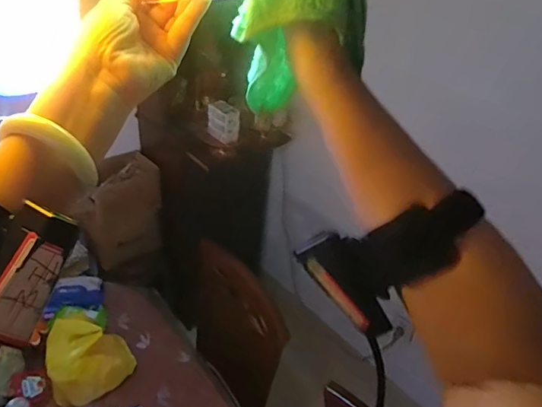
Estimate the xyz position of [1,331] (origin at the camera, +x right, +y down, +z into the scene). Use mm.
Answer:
(-130, 61, 208)

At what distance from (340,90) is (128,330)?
4.276ft

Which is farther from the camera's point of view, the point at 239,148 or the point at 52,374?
the point at 239,148

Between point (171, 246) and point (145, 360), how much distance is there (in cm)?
64.5

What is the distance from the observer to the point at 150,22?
12.65 inches

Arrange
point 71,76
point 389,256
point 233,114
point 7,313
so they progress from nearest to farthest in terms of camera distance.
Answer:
point 7,313 → point 71,76 → point 389,256 → point 233,114

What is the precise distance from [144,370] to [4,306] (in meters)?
1.232

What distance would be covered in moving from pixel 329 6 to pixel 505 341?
20.4cm

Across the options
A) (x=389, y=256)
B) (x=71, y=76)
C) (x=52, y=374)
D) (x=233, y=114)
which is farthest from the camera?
(x=233, y=114)

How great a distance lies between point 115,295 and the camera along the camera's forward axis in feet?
4.935

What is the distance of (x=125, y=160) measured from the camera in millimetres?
1987

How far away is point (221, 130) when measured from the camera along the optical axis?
164.8cm

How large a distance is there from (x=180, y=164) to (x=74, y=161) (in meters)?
1.639

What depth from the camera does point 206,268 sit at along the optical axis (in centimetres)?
147.1

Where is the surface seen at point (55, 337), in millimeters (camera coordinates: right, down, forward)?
(-546, 336, 1114)

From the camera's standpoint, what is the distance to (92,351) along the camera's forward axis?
1.225 meters

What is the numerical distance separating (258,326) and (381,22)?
0.848m

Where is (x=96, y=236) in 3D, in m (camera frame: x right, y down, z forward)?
(-0.717, 0.135, 1.815)

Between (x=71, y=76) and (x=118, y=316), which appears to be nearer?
(x=71, y=76)

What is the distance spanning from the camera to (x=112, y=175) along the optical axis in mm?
1913

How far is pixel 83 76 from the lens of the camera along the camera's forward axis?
0.886 ft

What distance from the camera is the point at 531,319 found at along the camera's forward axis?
0.917 ft
